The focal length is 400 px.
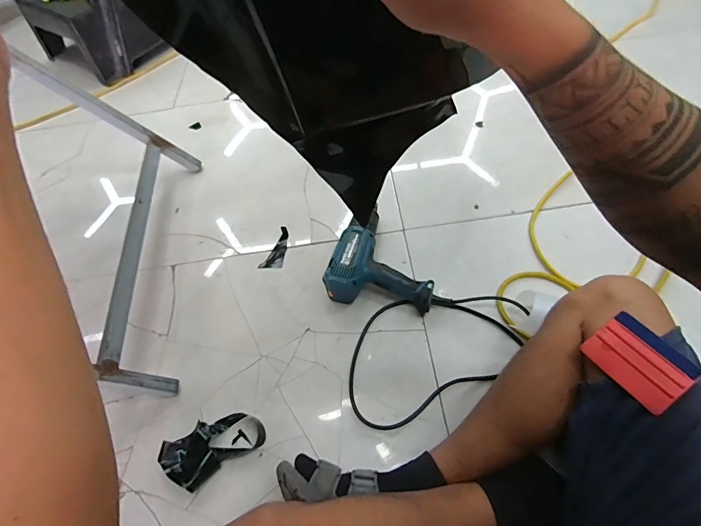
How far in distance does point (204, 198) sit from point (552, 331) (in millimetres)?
850

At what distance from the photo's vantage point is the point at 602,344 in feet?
1.519

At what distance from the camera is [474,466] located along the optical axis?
1.688 feet

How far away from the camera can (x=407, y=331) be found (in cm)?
72.6

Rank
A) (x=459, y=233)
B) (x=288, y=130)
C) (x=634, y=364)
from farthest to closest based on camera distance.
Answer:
(x=459, y=233) > (x=634, y=364) > (x=288, y=130)

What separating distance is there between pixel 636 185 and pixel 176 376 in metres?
0.728

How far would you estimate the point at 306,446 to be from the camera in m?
0.637

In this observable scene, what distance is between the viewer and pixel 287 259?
0.859m

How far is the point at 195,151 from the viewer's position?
105.5cm

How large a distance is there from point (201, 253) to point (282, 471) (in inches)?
20.57

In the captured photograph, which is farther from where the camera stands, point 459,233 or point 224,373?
point 459,233

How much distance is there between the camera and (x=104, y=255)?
3.405 feet

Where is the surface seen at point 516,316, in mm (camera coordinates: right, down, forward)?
(296, 95, 705)

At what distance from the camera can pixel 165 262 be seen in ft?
2.943

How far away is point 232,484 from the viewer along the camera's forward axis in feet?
2.033

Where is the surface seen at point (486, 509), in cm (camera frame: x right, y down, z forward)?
(16.4, 29.8, 48.0)

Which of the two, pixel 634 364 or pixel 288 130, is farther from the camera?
pixel 634 364

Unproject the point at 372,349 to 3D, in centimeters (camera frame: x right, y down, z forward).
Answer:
(4.0, 15.4, 71.6)

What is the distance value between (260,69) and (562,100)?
7.99 inches

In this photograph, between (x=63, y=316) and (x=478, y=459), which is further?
(x=478, y=459)

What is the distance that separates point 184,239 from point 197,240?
0.106ft

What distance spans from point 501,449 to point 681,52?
1.359 metres

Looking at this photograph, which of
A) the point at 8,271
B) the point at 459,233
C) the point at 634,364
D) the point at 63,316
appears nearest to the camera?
the point at 8,271
